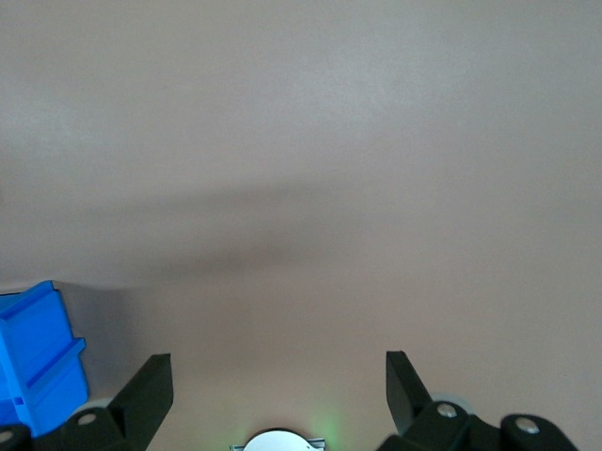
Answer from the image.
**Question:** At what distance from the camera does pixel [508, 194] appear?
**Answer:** 58.1 cm

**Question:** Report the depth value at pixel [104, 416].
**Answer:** 10.6 cm

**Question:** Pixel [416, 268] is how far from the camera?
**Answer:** 61.4 cm

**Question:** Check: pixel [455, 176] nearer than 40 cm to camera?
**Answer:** no

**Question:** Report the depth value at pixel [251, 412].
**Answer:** 69.3 cm

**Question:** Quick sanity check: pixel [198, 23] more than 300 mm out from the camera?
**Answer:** yes

